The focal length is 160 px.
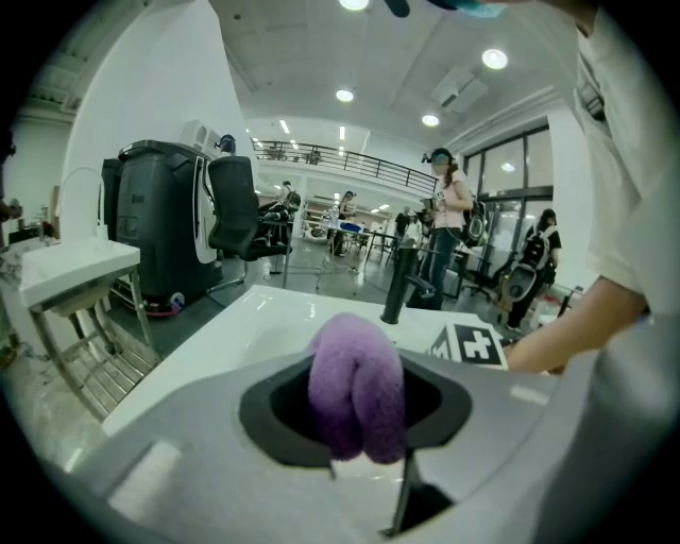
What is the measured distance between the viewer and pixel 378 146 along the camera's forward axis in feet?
17.066

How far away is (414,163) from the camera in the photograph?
538.3 centimetres

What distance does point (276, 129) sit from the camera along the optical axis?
17.316 ft

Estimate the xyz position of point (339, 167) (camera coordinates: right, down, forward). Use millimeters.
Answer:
(-318, -3896, 5484)

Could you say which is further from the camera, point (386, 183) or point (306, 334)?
point (386, 183)

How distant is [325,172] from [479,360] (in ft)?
19.883

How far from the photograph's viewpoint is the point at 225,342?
18.9cm

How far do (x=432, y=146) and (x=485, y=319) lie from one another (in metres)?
6.601

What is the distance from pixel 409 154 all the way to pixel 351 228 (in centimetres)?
630.7

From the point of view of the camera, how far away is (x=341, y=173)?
16.694 feet

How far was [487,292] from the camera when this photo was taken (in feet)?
8.937

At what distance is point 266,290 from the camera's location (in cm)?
37.4

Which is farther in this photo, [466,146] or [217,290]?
[466,146]

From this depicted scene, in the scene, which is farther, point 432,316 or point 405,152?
point 405,152

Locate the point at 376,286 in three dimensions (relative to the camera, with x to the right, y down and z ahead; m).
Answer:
(0.395, 0.226, 2.171)

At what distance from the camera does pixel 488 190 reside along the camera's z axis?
3.623 meters

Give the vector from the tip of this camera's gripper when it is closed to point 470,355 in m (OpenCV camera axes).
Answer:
(0.113, 0.032, 0.015)

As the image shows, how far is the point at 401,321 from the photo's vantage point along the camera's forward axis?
0.385 m

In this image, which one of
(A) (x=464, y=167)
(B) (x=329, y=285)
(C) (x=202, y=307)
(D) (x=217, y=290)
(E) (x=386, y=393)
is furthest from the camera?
(A) (x=464, y=167)

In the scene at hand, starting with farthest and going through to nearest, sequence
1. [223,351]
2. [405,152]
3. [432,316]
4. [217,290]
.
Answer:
1. [405,152]
2. [217,290]
3. [432,316]
4. [223,351]

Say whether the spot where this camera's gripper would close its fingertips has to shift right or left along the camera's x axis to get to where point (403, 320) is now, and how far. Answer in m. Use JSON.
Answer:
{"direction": "right", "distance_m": 0.133}

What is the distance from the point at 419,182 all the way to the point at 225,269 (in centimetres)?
679.1

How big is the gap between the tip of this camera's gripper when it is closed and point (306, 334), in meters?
0.187

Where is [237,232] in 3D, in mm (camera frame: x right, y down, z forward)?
(-716, -246, 910)

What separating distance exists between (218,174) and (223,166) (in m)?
0.093

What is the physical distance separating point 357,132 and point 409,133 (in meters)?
2.029

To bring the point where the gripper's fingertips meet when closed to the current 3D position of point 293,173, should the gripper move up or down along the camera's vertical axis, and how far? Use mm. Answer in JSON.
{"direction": "up", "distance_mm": 3416}
